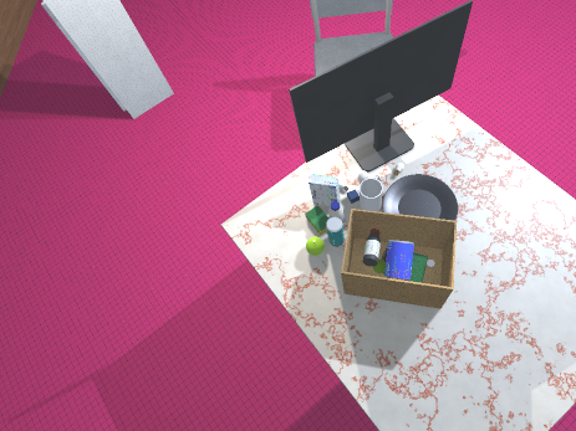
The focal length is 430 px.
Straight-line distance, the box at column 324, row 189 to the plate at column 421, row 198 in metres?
about 0.35 meters

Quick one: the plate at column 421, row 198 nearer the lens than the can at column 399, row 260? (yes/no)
no

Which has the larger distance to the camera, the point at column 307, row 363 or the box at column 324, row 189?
the point at column 307, row 363

